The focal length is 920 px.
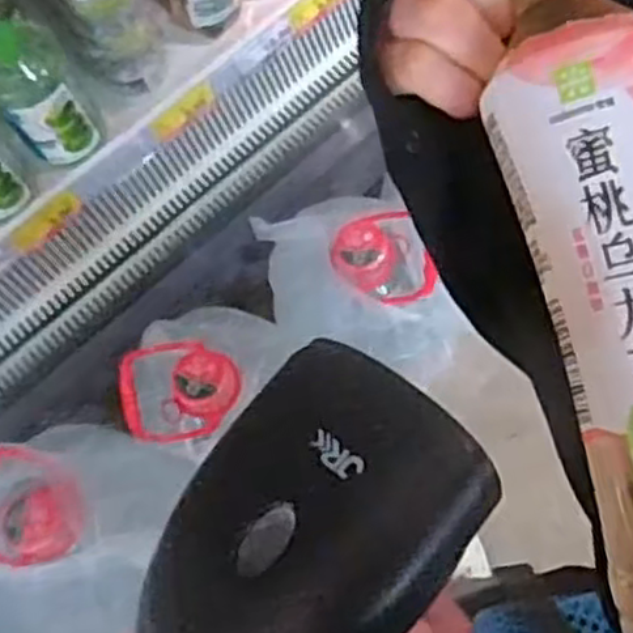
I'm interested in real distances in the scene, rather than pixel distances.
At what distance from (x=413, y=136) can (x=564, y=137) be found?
0.06 metres

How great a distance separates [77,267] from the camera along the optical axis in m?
1.19

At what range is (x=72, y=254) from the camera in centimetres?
117.9

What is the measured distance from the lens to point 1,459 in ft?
3.50

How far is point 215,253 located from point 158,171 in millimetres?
141

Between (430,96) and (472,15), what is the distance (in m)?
0.03

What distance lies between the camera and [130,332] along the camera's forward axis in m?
1.26

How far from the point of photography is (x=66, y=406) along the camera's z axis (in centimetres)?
125.9

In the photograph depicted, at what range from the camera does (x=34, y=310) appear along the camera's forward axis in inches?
46.51

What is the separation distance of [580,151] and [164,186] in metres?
1.00

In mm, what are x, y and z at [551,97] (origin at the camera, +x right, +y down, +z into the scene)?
(65, -61, 251)

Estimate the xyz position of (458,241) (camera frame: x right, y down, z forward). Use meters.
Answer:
(0.050, -0.027, 0.323)

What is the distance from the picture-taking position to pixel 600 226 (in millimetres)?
246

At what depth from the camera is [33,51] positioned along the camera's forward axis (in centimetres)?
106.3

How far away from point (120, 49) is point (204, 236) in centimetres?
27.3

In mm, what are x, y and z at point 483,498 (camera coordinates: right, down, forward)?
(39, 42, 215)

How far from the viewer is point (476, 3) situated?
0.27 metres
